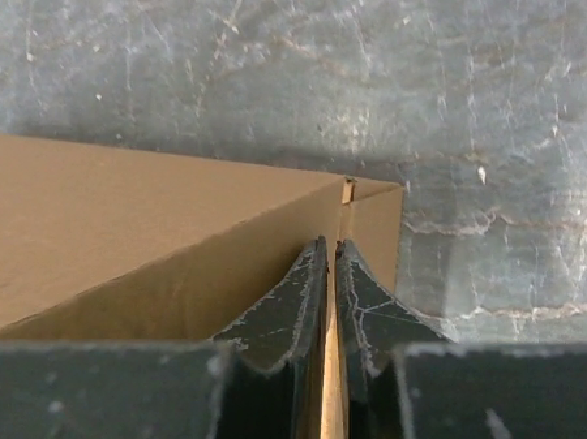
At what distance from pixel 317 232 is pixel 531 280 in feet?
0.350

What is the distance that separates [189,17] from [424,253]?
167mm

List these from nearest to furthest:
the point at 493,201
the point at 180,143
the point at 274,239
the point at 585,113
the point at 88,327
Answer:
the point at 88,327 < the point at 274,239 < the point at 585,113 < the point at 493,201 < the point at 180,143

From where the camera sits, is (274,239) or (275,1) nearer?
(274,239)

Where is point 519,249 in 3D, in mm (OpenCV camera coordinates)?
(94, 13, 205)

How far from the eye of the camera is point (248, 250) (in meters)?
0.126

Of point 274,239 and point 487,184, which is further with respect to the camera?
point 487,184

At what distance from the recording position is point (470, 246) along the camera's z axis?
21.4cm

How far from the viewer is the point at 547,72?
7.47 inches

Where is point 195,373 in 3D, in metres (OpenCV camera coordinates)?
(-0.006, 0.010, 0.035)

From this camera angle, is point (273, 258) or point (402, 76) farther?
point (402, 76)

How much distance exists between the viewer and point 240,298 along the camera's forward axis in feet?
0.414

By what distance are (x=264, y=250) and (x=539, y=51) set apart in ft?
0.460

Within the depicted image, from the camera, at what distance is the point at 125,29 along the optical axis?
0.280 meters

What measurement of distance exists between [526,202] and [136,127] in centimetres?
20.6

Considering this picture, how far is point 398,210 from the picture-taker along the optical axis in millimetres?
221

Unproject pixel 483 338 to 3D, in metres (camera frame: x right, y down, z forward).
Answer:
(0.083, 0.052, 0.218)

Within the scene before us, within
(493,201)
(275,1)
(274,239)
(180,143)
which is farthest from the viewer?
(180,143)

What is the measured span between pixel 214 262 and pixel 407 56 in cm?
14.2

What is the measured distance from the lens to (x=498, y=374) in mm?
33

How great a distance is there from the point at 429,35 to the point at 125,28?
0.550 ft

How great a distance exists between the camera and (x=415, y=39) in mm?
211

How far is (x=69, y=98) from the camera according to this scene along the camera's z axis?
0.307 m
